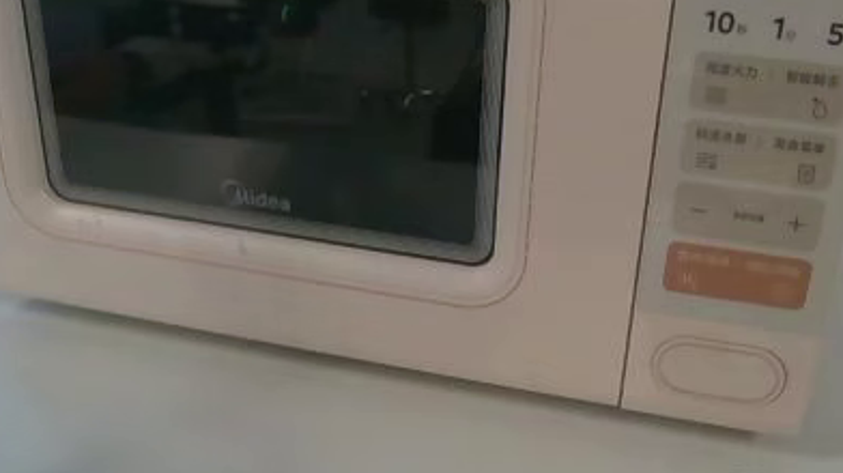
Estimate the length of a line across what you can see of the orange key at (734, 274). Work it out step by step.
Real size ≈ 5.8 cm
Opposite edges: (664, 265), (807, 285)
Size in pixels = √((807 - 664)² + (285 - 265)²) = 144 px
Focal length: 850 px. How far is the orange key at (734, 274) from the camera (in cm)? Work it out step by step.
Distance from the camera = focal length × real size / size in pixels = 850 × 5.8 / 144 = 34.2 cm
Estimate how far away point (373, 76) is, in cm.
35.8
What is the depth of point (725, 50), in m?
0.319
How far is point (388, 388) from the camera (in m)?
0.409
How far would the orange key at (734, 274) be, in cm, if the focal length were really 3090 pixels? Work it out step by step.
Distance from the camera = focal length × real size / size in pixels = 3090 × 5.8 / 144 = 124.5 cm
